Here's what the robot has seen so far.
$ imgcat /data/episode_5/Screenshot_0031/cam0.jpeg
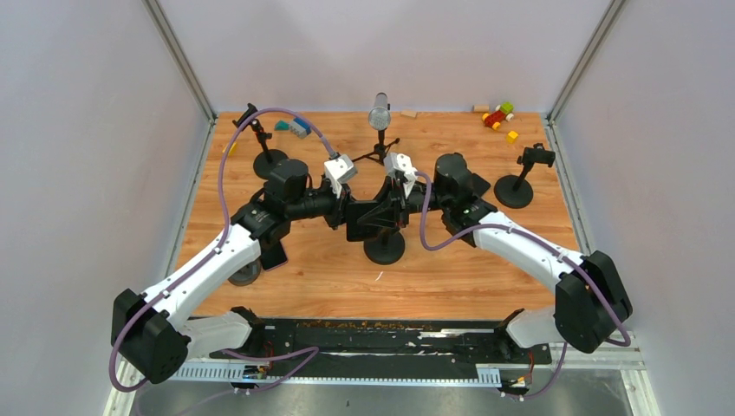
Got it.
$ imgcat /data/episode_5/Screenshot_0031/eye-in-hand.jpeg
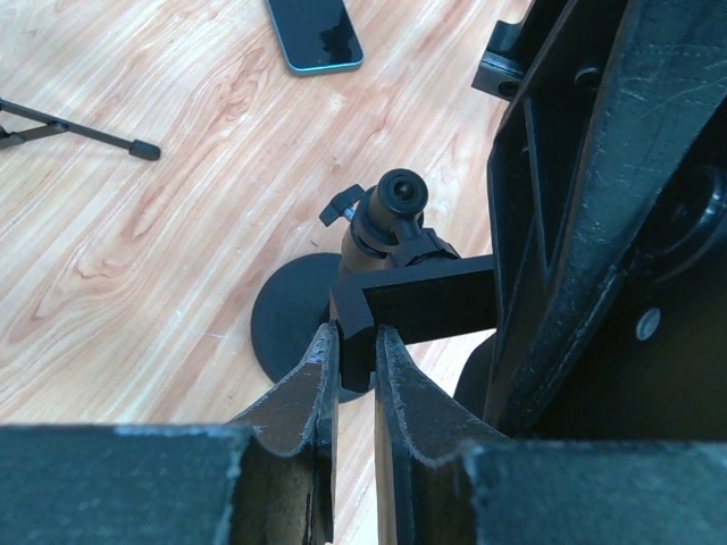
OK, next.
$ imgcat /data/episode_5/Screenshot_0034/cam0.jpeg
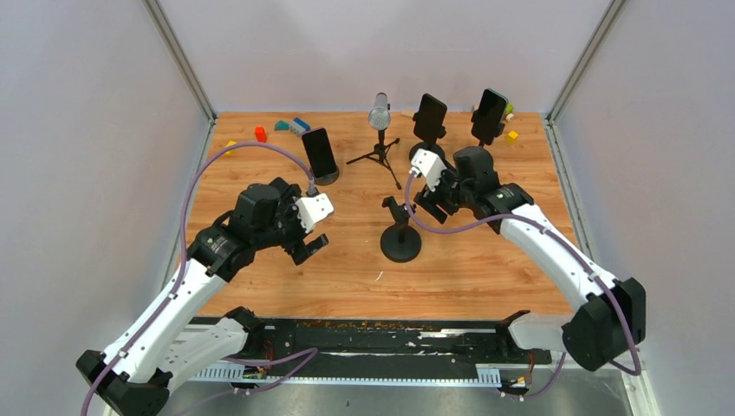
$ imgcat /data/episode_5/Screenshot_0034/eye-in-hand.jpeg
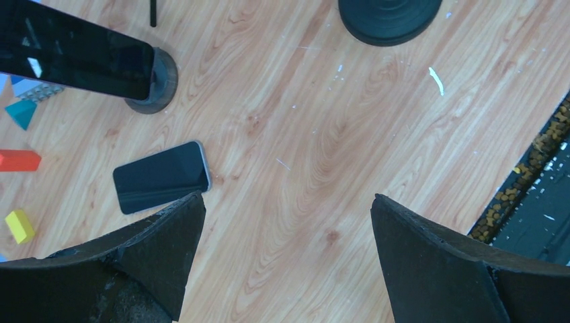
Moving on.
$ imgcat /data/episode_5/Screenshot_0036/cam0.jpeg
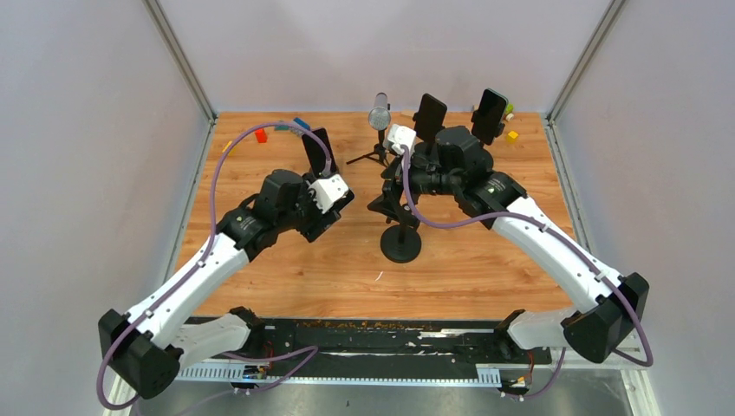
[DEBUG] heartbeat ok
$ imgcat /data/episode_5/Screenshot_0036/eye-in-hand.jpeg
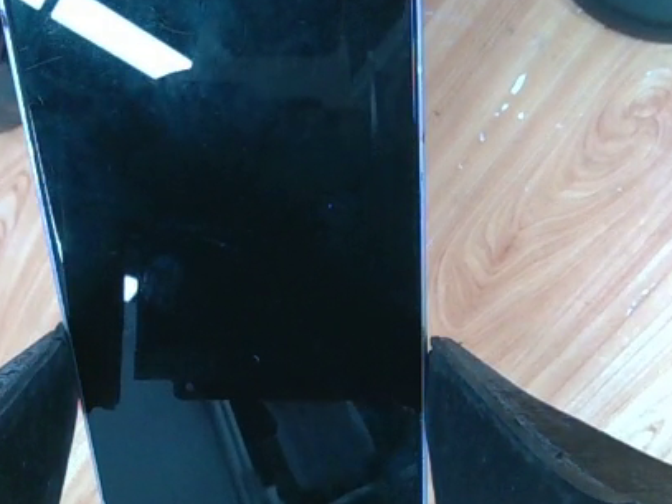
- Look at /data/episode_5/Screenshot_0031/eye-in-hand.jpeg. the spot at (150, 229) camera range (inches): 14.6
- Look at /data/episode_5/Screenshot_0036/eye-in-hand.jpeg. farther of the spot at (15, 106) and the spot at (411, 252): spot at (15, 106)
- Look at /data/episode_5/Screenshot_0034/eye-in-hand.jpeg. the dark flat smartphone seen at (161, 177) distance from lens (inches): 15.6
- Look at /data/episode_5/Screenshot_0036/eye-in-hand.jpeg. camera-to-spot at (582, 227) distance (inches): 12.1
